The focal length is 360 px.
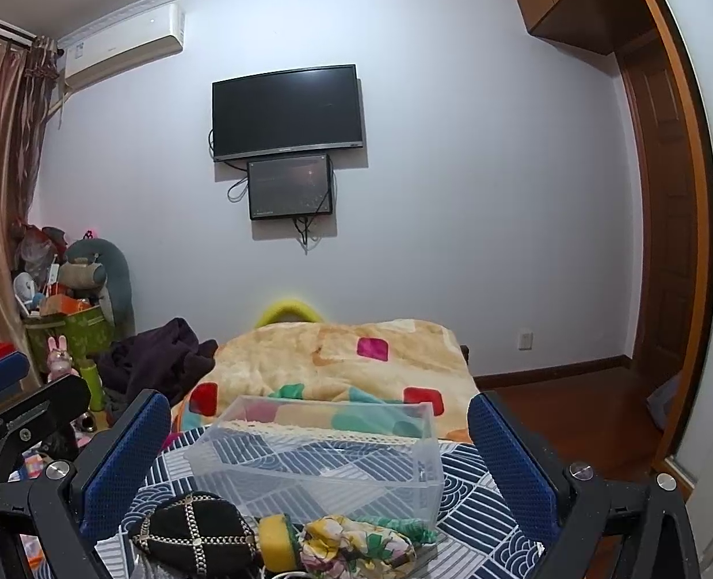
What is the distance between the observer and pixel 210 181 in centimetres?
163.5

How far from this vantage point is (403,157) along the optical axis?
1.641m

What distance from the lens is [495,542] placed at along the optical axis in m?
0.256

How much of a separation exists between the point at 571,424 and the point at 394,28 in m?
2.178

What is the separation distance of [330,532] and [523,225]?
71.06 inches

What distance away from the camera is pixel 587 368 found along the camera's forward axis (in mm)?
1856

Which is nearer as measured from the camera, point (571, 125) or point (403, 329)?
point (403, 329)

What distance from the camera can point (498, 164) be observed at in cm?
165.2

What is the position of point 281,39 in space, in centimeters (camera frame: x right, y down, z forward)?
(-35.4, -132.8, 151.9)

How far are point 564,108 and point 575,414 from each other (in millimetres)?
1652

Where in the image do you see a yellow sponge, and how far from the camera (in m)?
(277,543), 0.229 m

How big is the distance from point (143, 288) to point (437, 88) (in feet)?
6.244

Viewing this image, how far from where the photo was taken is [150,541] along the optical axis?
205 mm

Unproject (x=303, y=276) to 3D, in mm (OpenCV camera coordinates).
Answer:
(-257, -65, 1727)

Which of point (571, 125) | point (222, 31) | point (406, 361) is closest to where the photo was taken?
point (406, 361)

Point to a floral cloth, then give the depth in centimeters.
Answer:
[357,545], 22.0 centimeters

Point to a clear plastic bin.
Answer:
(322, 459)

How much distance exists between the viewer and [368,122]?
5.274 feet

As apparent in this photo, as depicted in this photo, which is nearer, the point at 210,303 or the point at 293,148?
the point at 293,148

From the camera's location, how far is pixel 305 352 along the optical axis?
0.920 m
